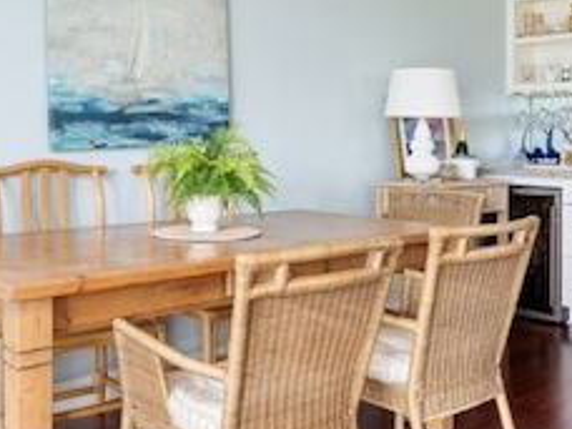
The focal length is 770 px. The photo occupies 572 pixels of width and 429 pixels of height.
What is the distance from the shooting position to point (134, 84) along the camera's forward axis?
3.26 meters

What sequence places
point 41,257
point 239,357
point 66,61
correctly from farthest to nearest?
1. point 66,61
2. point 41,257
3. point 239,357

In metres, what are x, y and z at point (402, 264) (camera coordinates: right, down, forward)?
(0.41, 0.17, 2.88)

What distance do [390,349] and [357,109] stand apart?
2177mm

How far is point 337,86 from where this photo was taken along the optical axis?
4.22 m

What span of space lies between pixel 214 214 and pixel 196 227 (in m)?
0.08

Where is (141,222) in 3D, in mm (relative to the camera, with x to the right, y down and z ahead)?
(-634, 26, 3313)

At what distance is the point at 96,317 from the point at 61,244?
0.60 metres

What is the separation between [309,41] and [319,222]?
126 cm

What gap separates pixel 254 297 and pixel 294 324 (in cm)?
16

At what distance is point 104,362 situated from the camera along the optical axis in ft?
10.1

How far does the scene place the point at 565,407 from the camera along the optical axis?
3.35 m

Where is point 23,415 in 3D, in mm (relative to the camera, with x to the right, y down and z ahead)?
(-632, 475, 1845)

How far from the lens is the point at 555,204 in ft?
15.0

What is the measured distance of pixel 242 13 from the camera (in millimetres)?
3699

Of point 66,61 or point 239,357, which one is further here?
point 66,61

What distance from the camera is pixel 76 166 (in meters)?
3.06

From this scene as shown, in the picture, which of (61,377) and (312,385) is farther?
(61,377)

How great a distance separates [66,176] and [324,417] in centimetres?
160

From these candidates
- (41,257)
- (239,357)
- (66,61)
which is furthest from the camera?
(66,61)

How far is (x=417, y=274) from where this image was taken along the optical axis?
2.82m

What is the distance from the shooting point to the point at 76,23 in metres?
3.06
